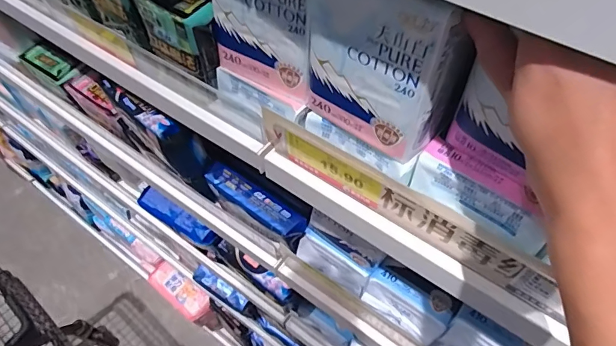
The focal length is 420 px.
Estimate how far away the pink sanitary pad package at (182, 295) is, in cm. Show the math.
Endpoints: (155, 268), (204, 314)
Actual size ≈ 20.2 cm
Size in pixels = √((204 - 155)² + (314 - 268)²) = 67 px
Depth = focal length × actual size / size in pixels = 420 × 20.2 / 67 = 126.6 cm
